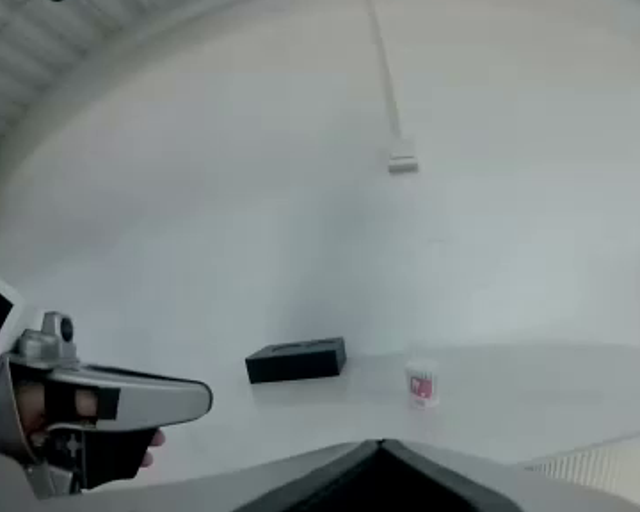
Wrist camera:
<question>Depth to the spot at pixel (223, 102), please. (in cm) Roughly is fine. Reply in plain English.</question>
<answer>From the lens, the spot at pixel (223, 102) is about 92 cm away.</answer>
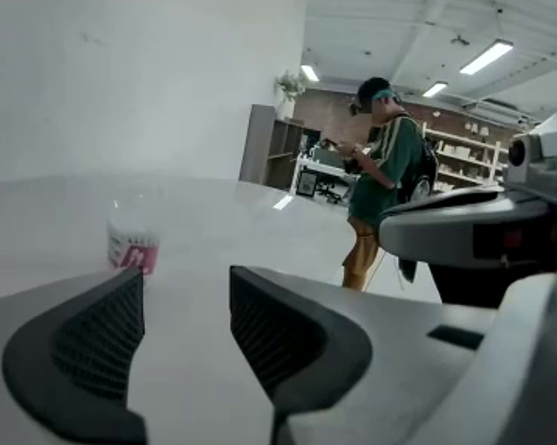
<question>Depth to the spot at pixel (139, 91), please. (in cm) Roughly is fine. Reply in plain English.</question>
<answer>From the lens, the spot at pixel (139, 91) is about 44 cm away.</answer>
